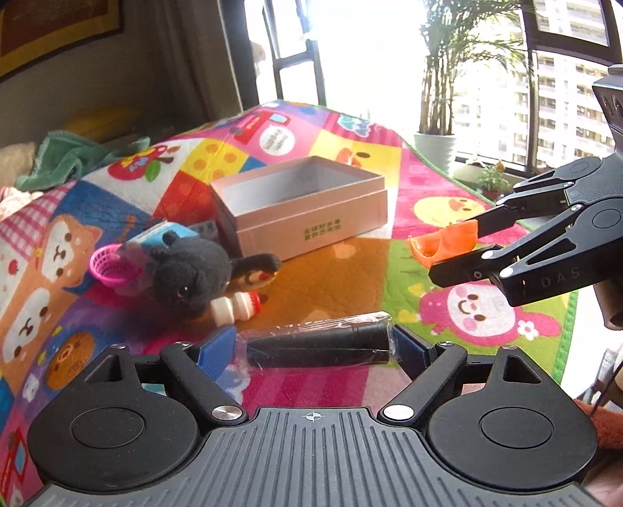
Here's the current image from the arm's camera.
Does pixel x=294, y=315 or pixel x=111, y=135 sit farther from the camera?
=> pixel x=111, y=135
Tell me the distance from the viewpoint to pixel x=166, y=224. Answer in mm. No need to be exact.
=> about 344 millimeters
Pixel x=284, y=291 vs pixel x=316, y=318, which is nearer the lens?
=> pixel x=316, y=318
